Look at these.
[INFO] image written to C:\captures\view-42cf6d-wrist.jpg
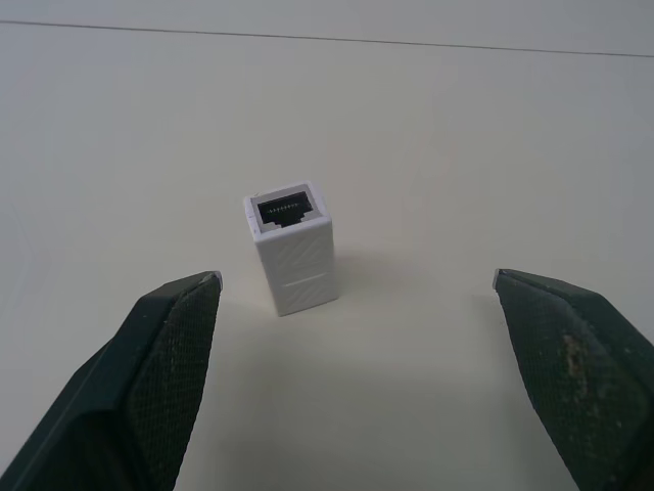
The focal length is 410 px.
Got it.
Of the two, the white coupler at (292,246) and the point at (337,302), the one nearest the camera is the white coupler at (292,246).
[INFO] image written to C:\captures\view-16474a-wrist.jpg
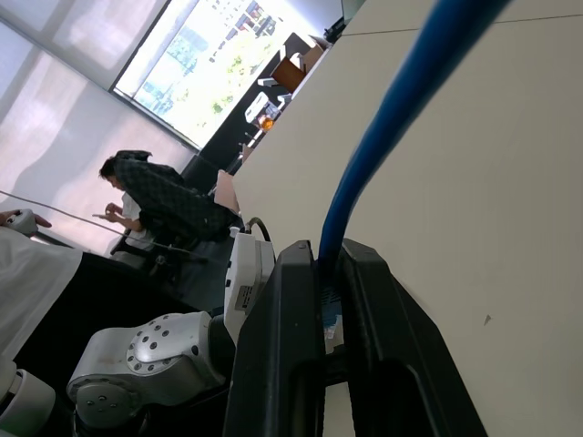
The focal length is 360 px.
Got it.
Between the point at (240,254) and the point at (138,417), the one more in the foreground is the point at (240,254).
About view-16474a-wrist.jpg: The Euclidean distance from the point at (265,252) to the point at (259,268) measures 1.7 cm.
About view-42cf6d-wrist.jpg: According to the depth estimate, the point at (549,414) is 7.5 cm from the camera.
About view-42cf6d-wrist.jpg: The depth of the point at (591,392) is 6.3 cm.
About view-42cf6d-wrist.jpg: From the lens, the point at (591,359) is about 6.3 cm away.
